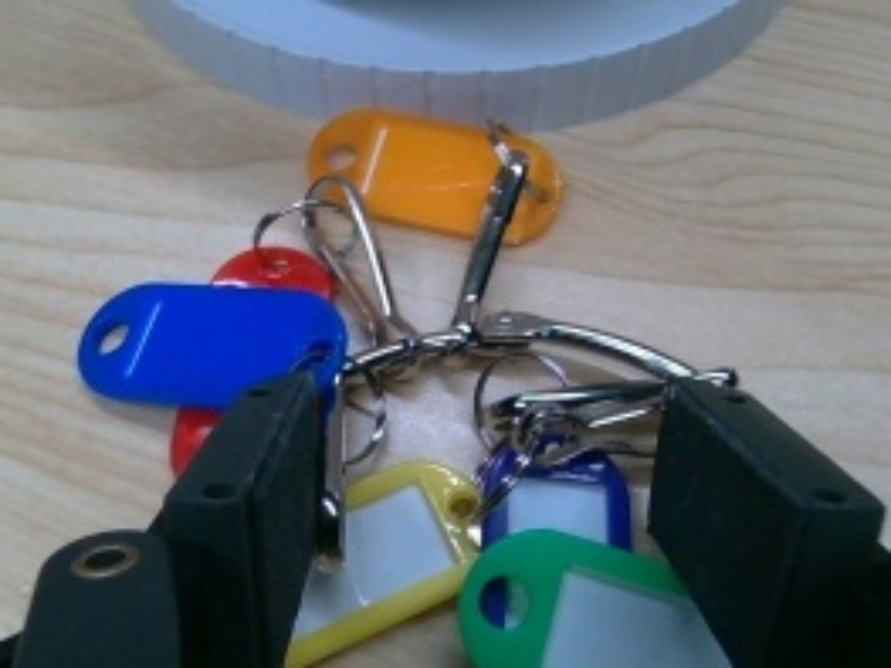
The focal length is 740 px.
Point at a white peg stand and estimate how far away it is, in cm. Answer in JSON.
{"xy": [533, 62], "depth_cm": 13.4}
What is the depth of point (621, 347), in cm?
12.1
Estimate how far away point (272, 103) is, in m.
0.149
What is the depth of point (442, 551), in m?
0.106
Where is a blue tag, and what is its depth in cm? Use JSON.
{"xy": [184, 344], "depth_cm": 11.5}
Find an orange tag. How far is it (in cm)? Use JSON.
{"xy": [418, 161], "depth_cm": 13.5}
